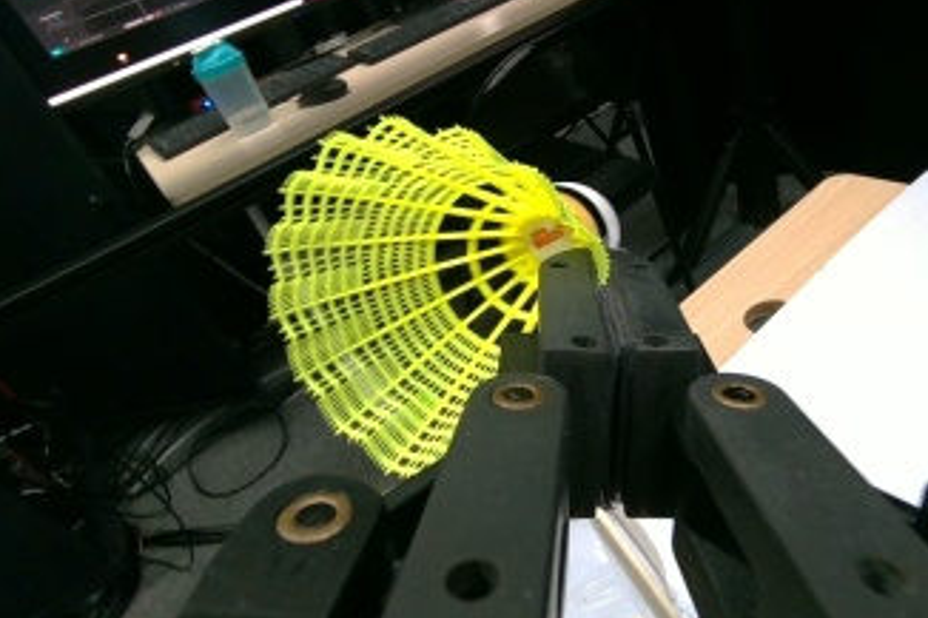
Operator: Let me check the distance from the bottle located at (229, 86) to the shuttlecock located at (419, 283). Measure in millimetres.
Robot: 1152 millimetres or so.
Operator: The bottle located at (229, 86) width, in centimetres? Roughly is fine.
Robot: Approximately 9 centimetres.
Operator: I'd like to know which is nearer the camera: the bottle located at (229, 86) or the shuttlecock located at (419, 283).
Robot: It's the shuttlecock.
